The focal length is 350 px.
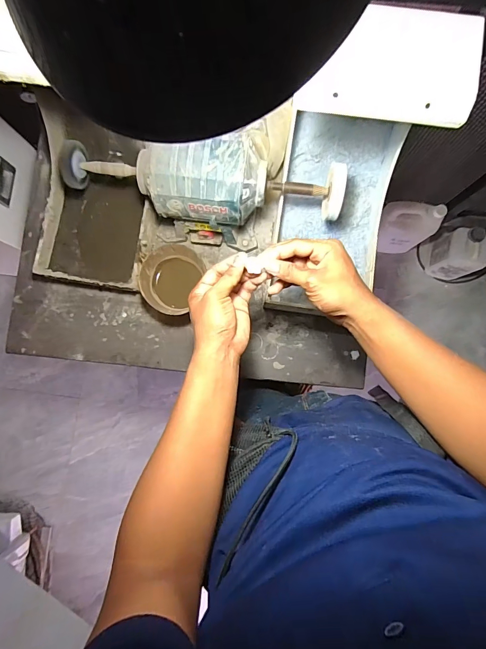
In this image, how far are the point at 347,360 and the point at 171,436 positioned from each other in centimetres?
40.7

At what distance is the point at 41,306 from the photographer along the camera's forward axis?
695 millimetres

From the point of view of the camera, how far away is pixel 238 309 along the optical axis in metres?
0.47

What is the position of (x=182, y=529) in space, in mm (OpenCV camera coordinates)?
(-62, 212, 363)

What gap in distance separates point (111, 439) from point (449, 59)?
4.980ft

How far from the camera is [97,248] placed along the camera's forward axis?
68.1 centimetres

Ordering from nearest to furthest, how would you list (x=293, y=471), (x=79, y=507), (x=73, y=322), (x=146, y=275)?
(x=293, y=471) → (x=146, y=275) → (x=73, y=322) → (x=79, y=507)

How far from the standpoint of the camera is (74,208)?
2.292 feet

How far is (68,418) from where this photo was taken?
1.37 m

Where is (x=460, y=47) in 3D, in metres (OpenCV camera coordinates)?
(0.230, -0.293, 0.371)

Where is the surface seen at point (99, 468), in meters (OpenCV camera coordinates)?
(-0.583, 0.583, 1.422)

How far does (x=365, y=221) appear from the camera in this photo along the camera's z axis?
0.68 meters

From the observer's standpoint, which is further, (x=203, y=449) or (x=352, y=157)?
(x=352, y=157)

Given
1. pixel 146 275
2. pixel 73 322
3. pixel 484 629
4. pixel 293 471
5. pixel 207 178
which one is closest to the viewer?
pixel 484 629

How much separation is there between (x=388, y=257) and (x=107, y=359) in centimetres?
114.5

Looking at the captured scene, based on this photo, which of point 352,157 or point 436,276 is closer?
point 352,157

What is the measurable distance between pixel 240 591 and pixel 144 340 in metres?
0.49

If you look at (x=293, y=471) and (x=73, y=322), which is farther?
(x=73, y=322)

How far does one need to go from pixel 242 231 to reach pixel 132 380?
93.7 centimetres

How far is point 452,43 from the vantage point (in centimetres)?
37.3

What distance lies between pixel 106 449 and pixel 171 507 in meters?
1.22

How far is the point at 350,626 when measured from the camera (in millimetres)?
217

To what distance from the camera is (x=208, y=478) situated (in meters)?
0.39
